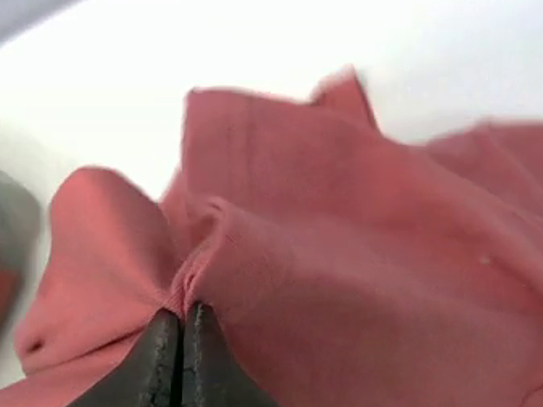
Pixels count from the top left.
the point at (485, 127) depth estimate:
13.8 inches.
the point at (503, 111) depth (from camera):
15.1 inches.
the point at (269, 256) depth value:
6.7 inches.
